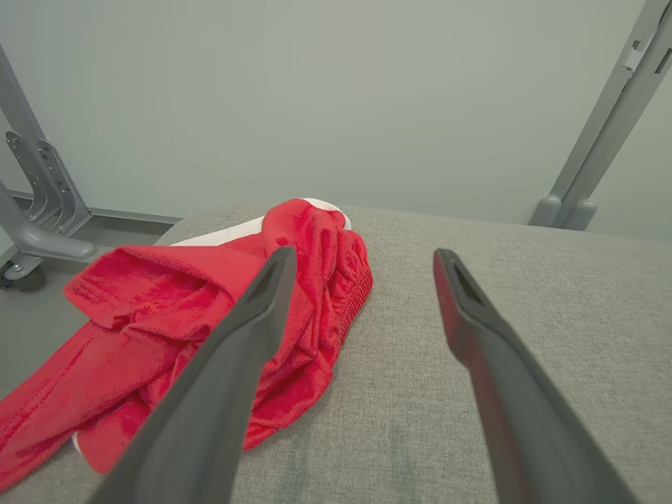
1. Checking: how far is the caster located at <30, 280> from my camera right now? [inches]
About 28.0 in.
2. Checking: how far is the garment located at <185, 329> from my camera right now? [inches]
About 6.6 in.
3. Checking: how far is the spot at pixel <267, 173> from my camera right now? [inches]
About 26.3 in.
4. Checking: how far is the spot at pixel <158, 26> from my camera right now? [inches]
About 20.3 in.
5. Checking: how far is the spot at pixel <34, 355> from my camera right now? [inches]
About 24.5 in.
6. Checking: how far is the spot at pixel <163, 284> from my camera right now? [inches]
About 8.0 in.
